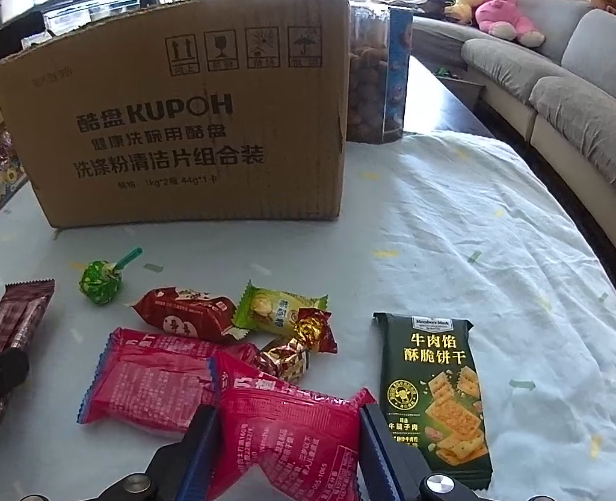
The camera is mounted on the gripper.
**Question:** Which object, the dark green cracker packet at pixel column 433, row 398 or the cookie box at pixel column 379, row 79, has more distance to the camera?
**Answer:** the cookie box

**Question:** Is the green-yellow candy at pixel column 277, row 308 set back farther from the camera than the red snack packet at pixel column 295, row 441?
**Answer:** yes

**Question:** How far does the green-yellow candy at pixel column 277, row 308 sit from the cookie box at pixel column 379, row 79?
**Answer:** ~24.7cm

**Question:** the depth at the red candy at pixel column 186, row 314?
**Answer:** ~16.5cm

